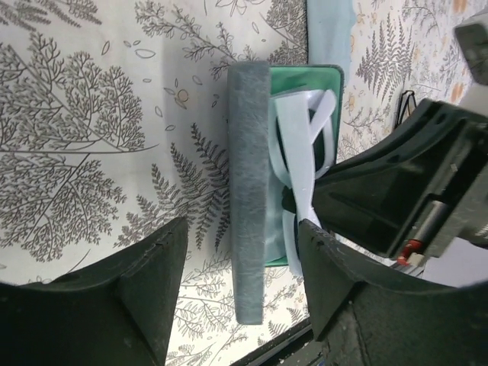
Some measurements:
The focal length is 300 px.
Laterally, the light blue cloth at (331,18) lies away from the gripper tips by eight centimetres right.
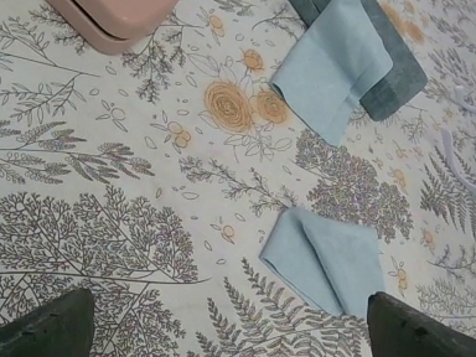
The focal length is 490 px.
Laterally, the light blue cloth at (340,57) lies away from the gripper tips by nine centimetres right.
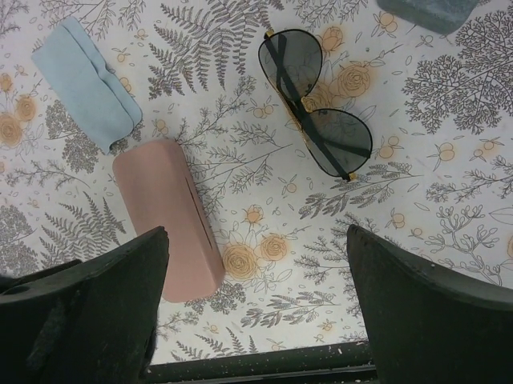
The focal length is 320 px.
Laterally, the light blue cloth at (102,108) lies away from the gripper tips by seventeen centimetres left.
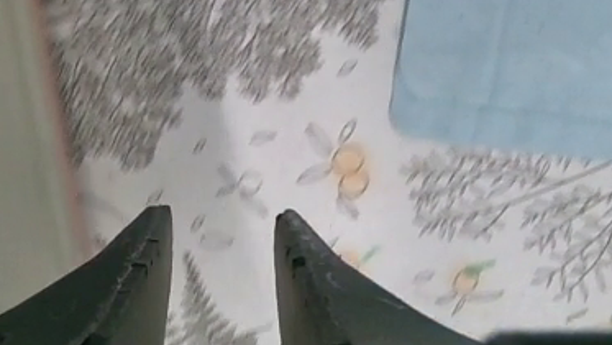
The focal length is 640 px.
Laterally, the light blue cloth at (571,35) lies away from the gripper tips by eleven centimetres right.
